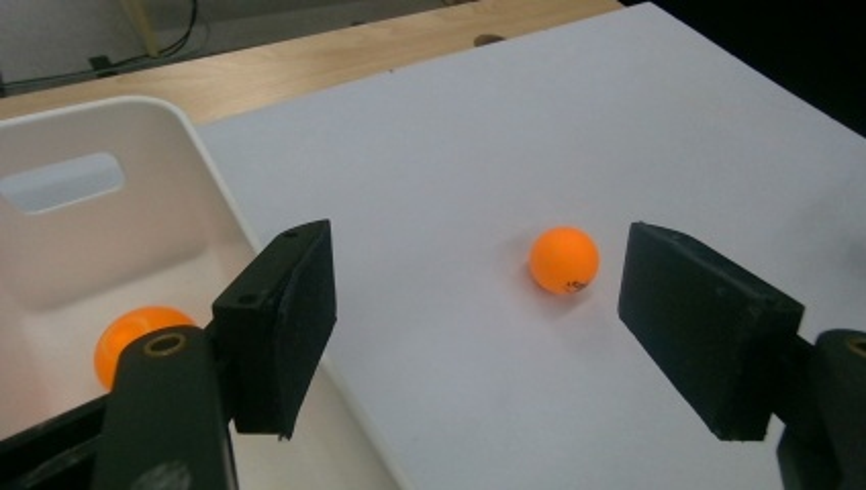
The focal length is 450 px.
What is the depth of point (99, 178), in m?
0.265
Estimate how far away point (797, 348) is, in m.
0.066
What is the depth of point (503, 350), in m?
0.247
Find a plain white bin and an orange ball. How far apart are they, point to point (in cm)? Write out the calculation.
Plain white bin: pixel (125, 237), depth: about 21.5 cm
Orange ball: pixel (564, 254), depth: about 25.2 cm
Offset in the image plane: about 22.5 cm
Depth offset = 25.2 - 21.5 = 3.7 cm
Straight-line distance = sqrt(offset in the image plane^2 + depth offset^2) = sqrt(22.5^2 + 3.7^2) = 22.8 cm
